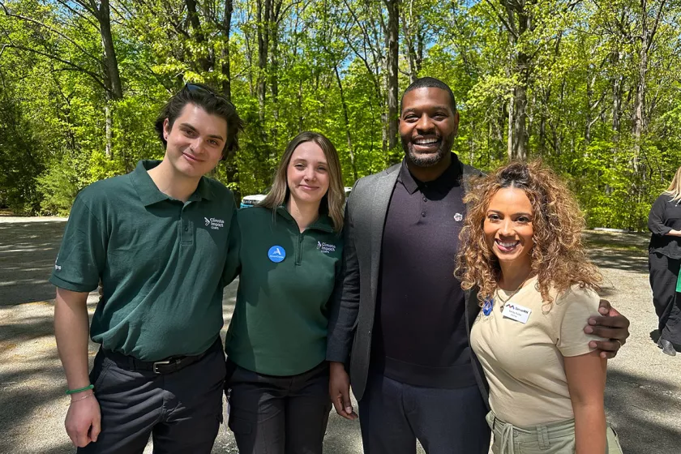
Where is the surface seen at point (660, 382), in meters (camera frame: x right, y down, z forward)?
(3.26, 1.58, 4.36)

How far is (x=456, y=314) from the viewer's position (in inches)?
81.6

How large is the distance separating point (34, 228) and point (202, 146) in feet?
57.6

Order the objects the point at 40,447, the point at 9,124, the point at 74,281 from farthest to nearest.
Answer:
the point at 9,124 → the point at 40,447 → the point at 74,281

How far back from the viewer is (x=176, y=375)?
6.39 feet

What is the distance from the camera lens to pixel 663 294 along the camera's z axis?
5480 mm

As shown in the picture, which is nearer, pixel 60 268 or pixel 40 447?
pixel 60 268

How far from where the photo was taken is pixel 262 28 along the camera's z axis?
52.9 ft

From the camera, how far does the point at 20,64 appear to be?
2702cm

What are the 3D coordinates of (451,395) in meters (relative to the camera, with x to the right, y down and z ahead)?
(0.53, 0.81, 2.05)

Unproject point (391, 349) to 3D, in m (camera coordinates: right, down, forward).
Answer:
(0.26, 0.63, 2.19)

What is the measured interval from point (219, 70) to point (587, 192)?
13.1 meters

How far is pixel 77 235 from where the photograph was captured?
5.96 feet

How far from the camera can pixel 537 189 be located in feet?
5.81

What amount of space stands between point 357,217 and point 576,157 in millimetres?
17578

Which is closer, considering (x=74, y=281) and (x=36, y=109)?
(x=74, y=281)

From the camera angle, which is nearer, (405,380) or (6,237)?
(405,380)

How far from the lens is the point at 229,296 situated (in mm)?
7266

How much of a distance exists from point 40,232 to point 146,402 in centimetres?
1607

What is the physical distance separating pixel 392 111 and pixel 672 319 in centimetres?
1218

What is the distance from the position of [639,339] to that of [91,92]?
86.8ft

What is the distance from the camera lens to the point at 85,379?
186cm

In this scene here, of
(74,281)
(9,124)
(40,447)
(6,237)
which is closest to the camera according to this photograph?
(74,281)
